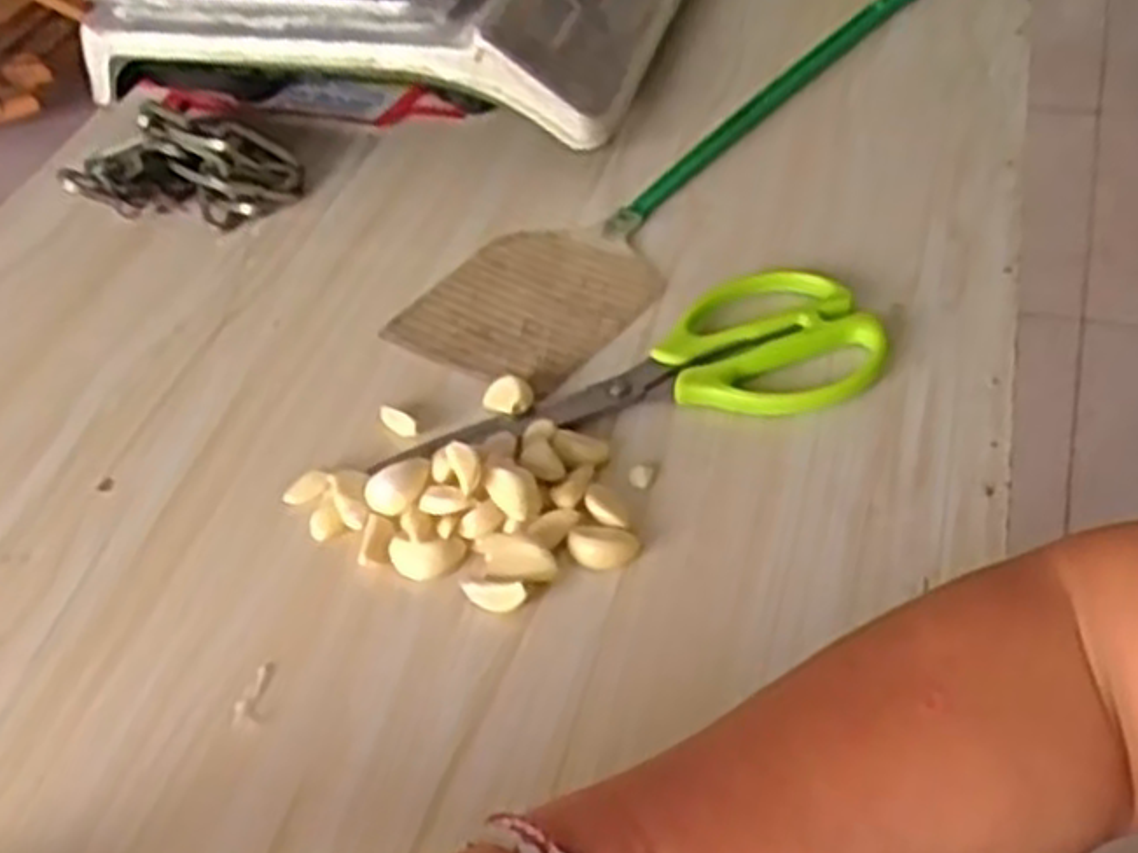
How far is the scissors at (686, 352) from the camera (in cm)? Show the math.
Edge pixels: (384, 460), (880, 374)
Physical span across the view ~ 23.2 cm
Apparent span = sqrt((880 - 384)**2 + (460 - 374)**2) = 503 px
Focal length ~ 1230 px
Distance from the camera = focal length * physical span / apparent span = 1230 * 23.2 / 503 = 56.7 cm
